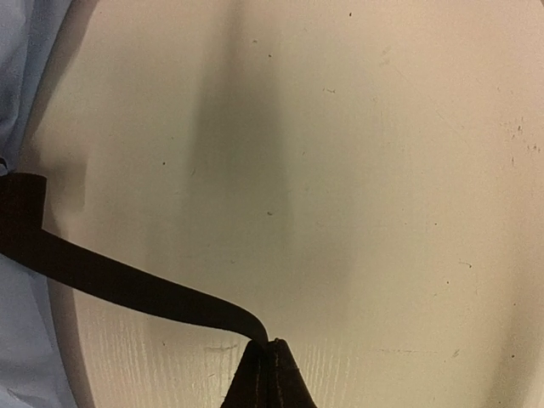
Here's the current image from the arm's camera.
Which one's further back, the spot at (311, 376) or the spot at (394, 374)? Answer: the spot at (394, 374)
What depth does the camera see the spot at (238, 11) at? Answer: 15.5 cm
i need the depth for the spot at (356, 202) Answer: 15.3 cm
